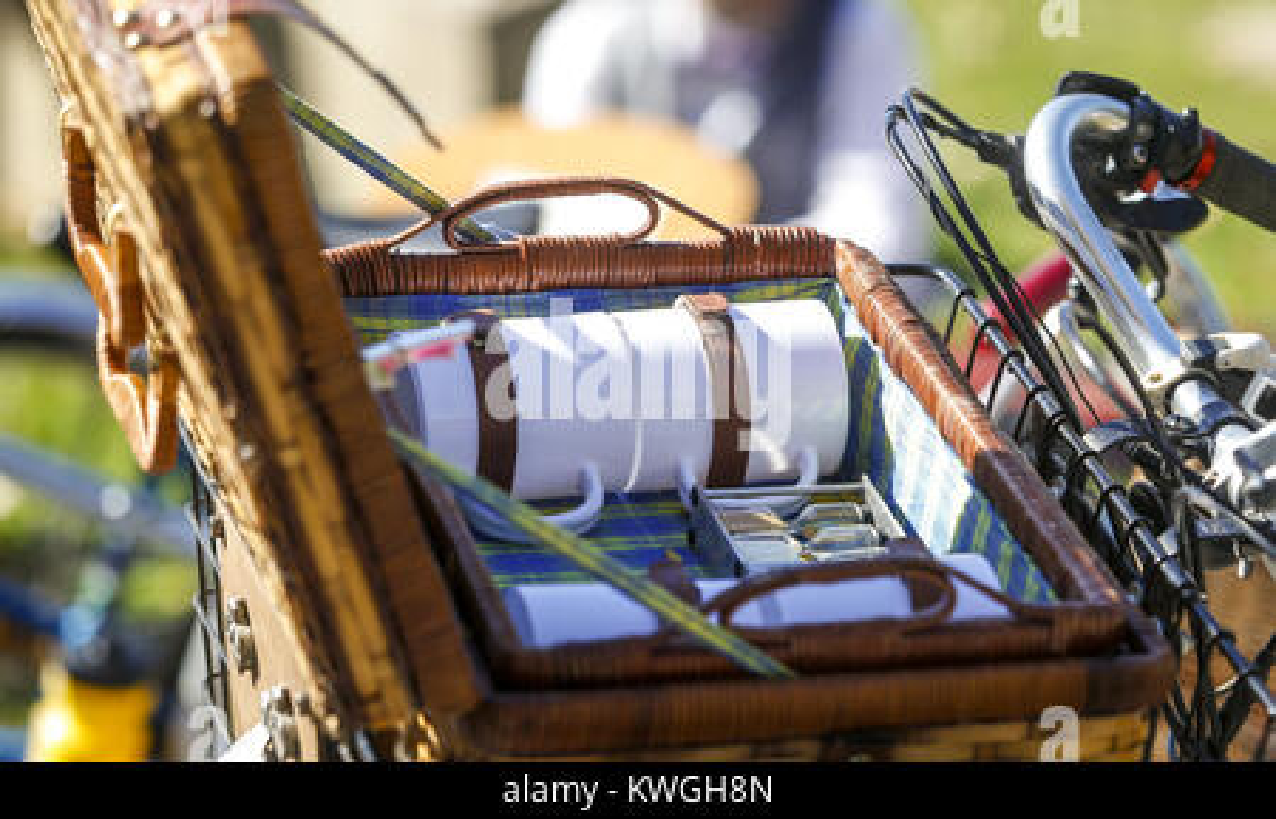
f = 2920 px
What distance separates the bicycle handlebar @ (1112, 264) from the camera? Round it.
That's 4 ft.
